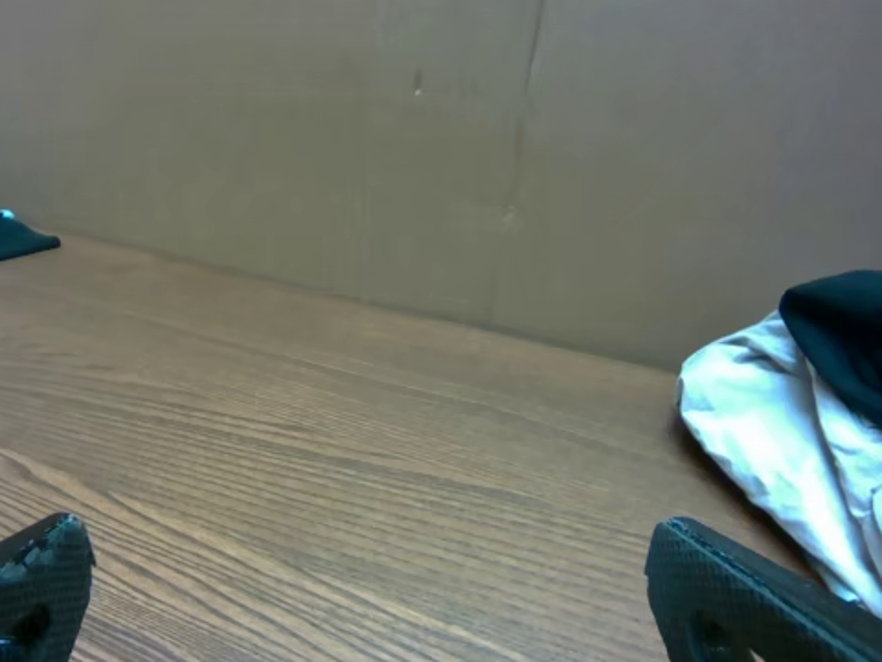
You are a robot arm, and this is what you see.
- what's the forward distance to the dark cloth at column 873, row 320 from the fingertips along the gripper's axis
Answer in cm.
- 26.3 centimeters ahead.
- The dark cloth at column 873, row 320, left or right of the fingertips, and how much (cm)?
- 31.0 centimeters right to line up with the dark cloth at column 873, row 320.
